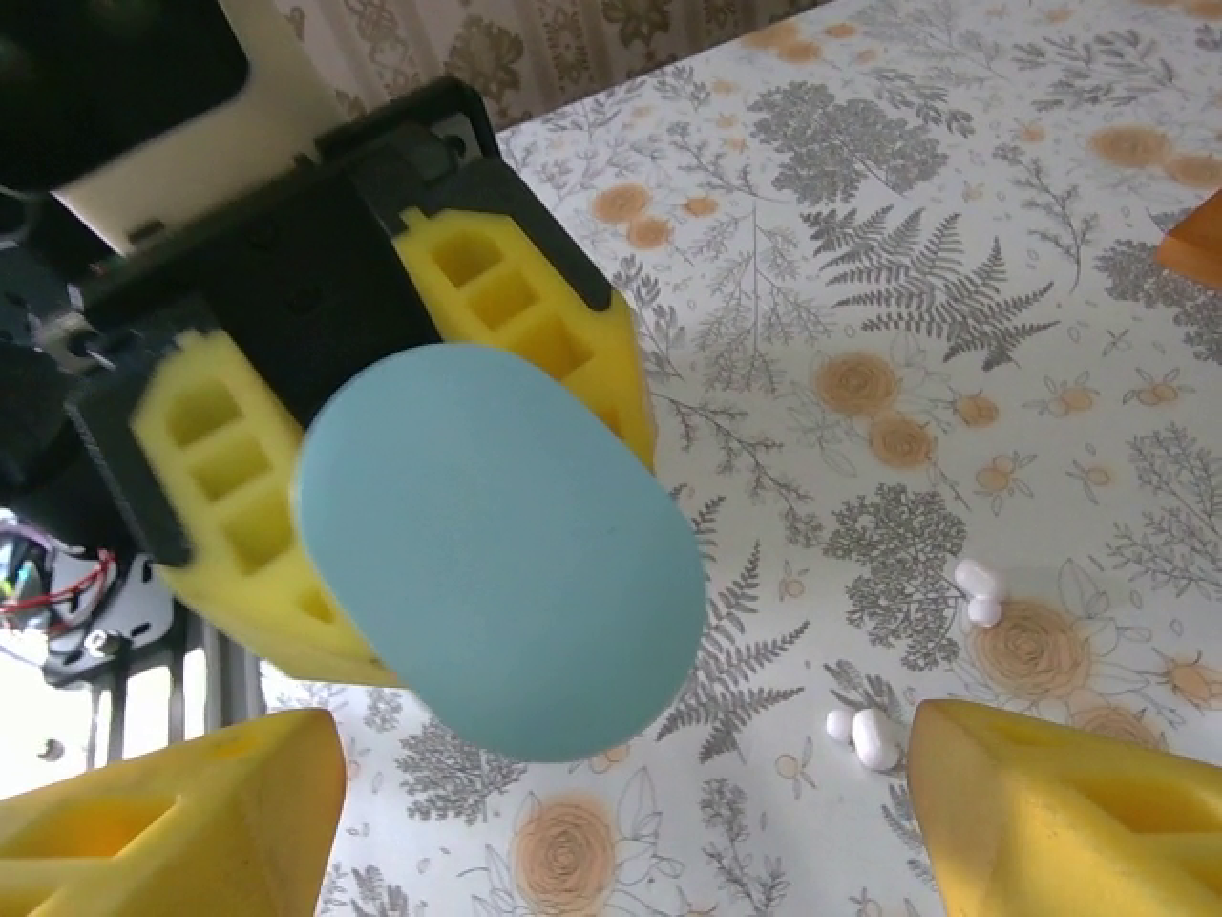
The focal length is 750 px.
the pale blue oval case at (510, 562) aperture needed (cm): 3.9
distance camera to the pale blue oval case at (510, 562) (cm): 8.9
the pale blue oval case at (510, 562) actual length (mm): 58
